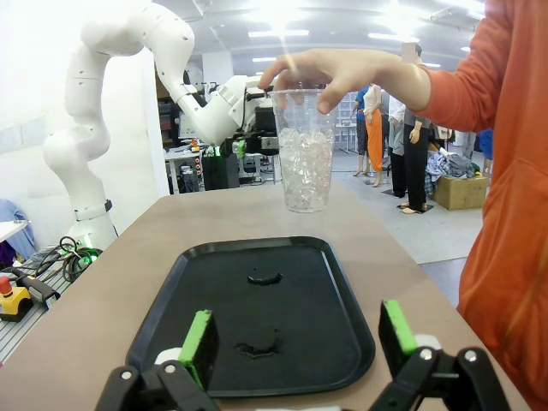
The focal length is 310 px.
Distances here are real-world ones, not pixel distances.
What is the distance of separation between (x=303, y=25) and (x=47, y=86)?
378.6cm

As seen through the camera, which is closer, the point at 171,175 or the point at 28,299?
the point at 28,299

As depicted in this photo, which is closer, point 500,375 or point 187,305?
point 500,375

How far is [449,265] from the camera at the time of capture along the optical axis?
2074 mm

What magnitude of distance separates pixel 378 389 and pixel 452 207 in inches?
140.72

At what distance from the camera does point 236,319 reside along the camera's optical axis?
0.354 m

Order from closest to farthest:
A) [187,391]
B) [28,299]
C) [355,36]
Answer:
[187,391], [28,299], [355,36]

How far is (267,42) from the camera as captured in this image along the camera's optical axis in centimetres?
497.4

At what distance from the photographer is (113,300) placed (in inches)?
16.27

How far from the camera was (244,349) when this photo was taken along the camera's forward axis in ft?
0.998

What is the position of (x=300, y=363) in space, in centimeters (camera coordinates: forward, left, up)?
(27.7, -3.1, -14.2)

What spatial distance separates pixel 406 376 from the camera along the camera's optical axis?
83 mm

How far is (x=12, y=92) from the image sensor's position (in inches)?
61.03

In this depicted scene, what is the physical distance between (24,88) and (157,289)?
84.41 inches

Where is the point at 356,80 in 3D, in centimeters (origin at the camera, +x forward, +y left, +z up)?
(32.8, -10.2, 15.5)

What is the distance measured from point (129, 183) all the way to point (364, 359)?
6.141 feet

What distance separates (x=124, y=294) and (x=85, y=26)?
2.110ft

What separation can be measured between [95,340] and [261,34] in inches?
204.68

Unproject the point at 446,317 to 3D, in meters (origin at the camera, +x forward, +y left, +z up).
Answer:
(0.301, -0.201, -0.115)

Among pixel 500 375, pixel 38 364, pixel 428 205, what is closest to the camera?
pixel 500 375

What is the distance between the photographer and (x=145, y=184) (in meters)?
1.853

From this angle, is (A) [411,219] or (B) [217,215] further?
(A) [411,219]

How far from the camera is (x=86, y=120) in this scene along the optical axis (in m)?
0.727
